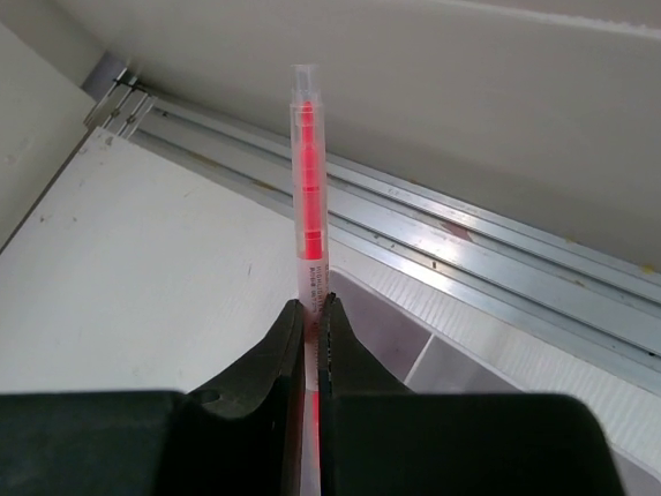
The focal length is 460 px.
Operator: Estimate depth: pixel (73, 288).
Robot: 402 millimetres.
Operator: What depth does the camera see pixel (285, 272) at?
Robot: 339 millimetres.
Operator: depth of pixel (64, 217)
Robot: 442 millimetres.
